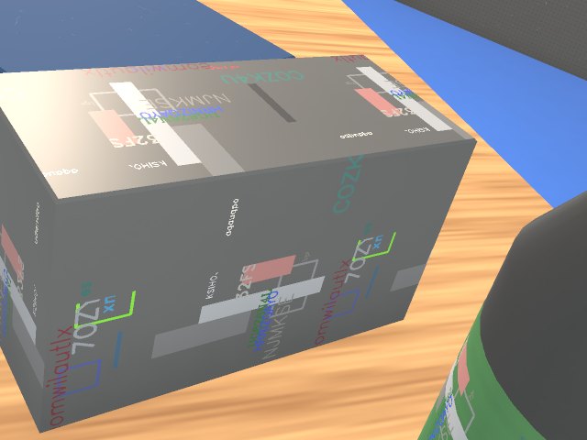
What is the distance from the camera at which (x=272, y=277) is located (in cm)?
22.8

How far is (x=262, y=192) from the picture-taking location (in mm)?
205

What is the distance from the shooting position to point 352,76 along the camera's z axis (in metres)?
0.26

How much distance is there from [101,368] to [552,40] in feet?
9.36

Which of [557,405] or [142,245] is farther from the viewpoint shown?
[142,245]

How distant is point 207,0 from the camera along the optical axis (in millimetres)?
511

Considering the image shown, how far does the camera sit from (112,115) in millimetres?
205

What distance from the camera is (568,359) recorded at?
4.68 inches

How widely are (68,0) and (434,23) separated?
2748 mm

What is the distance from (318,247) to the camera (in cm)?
23.2

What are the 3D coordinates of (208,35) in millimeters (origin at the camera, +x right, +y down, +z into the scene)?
(-36, -79, 337)

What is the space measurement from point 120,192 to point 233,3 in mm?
366

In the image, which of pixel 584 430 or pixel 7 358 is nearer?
pixel 584 430

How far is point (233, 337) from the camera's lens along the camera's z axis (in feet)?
0.77

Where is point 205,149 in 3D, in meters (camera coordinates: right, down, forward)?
(-0.023, -0.018, 0.202)

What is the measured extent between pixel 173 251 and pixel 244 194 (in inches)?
0.91

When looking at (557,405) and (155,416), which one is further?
(155,416)

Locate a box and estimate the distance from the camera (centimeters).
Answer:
[207,220], 19.9 centimeters
